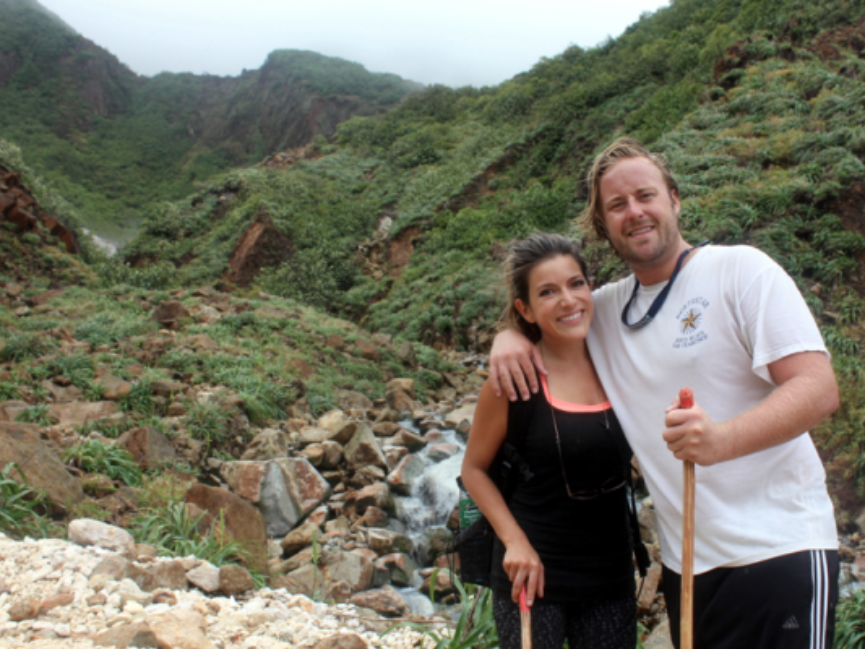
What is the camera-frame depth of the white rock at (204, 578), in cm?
338.7
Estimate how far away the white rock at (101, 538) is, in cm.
345.8
